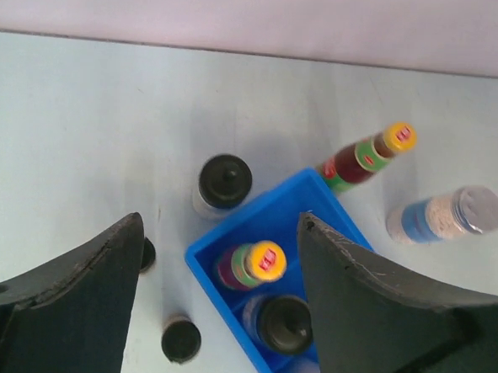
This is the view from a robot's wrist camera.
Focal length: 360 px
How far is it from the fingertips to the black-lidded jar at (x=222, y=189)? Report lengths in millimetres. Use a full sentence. The gap from the gripper tips to the black-lidded jar at (x=222, y=189) is around 264 mm.
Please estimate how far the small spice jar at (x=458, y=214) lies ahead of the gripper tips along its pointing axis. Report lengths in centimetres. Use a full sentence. Looking down the gripper's axis, the fingertips are behind the small spice jar at (x=458, y=214) by 15.3 cm.
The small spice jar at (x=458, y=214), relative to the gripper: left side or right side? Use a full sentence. To bring the tool in line with the small spice jar at (x=458, y=214), nudge it right.
